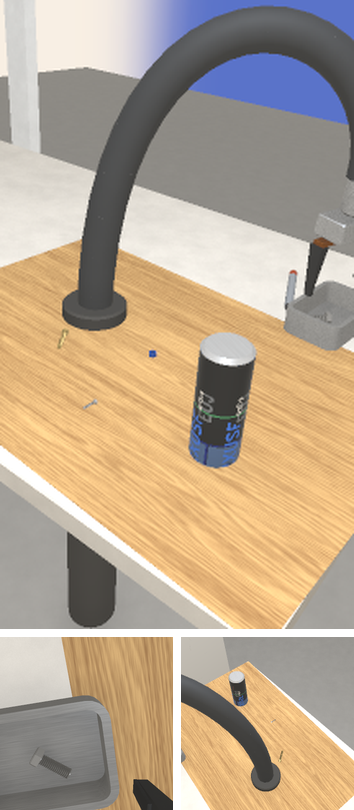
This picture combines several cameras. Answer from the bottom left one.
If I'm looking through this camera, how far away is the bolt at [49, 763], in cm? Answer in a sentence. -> In camera coordinates, the bolt at [49, 763] has a depth of 18.1 cm.
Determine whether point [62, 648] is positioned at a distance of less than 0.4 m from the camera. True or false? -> True
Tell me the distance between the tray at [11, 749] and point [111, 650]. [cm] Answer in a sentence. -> A straight line from the tray at [11, 749] to point [111, 650] would be 12.0 cm long.
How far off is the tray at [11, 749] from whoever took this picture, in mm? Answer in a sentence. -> The distance between the lens and the tray at [11, 749] is 188 mm.
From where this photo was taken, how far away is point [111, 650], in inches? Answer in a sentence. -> Point [111, 650] is at a depth of 7.0 in.
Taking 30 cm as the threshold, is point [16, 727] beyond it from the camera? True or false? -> False
